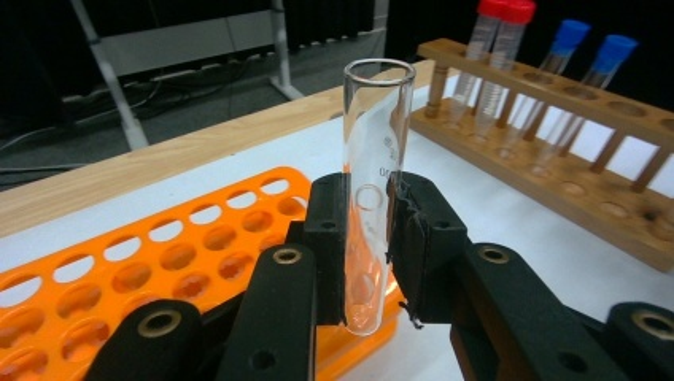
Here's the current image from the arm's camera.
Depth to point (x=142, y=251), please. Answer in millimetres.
Looks like 178 millimetres.
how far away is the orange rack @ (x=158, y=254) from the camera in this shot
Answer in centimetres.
It's roughly 17.7 centimetres from the lens.
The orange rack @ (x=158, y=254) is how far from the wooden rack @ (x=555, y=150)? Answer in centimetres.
The distance is about 30.0 centimetres.
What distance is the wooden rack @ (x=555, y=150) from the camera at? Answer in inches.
It's 11.1 inches away.
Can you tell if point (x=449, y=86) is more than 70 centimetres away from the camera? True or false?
false
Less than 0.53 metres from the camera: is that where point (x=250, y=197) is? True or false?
true
